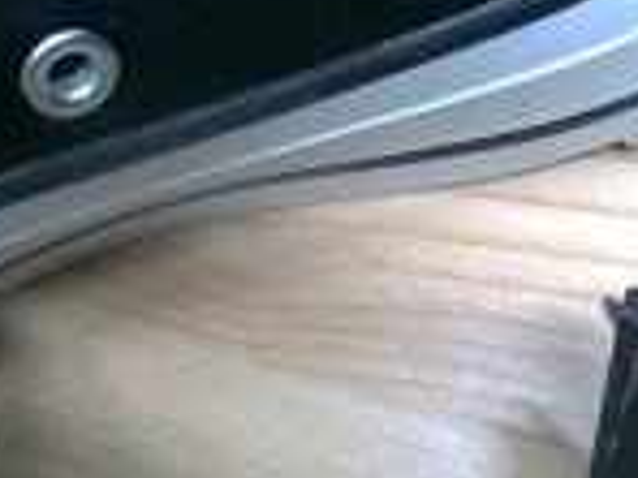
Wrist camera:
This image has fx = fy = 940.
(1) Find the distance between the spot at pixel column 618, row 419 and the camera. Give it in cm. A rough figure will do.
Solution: 9cm.
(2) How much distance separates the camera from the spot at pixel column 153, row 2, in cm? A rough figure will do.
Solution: 8cm.
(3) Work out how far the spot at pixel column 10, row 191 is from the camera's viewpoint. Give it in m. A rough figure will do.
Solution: 0.08m.
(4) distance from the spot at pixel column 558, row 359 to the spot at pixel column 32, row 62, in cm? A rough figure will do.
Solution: 7cm.
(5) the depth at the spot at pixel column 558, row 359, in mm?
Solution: 117mm.
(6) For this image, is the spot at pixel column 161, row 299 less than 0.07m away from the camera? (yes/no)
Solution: No.
